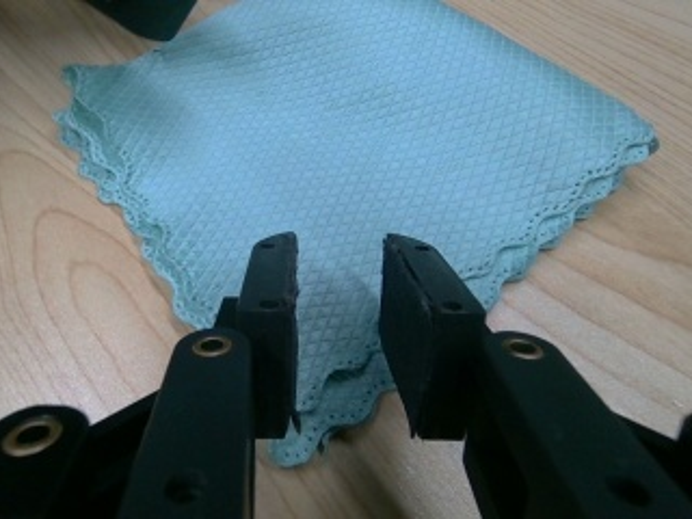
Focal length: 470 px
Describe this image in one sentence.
A folded light blue-green cloth with a scalloped edge lies on a wood-grain surface, with two black gripper fingers reaching in over its near corner.

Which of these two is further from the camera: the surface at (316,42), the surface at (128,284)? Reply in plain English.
The surface at (316,42), it's more distant.

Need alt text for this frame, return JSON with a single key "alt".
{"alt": "Open black gripper fingers above a folded light teal cloth on a wood-grain surface"}

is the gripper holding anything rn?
No, nothing between the fingers is gripped

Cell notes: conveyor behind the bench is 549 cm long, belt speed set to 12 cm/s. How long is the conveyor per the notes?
The conveyor is 549 cm long.

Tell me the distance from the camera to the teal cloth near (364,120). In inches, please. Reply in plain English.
It's about 5.6 in away.

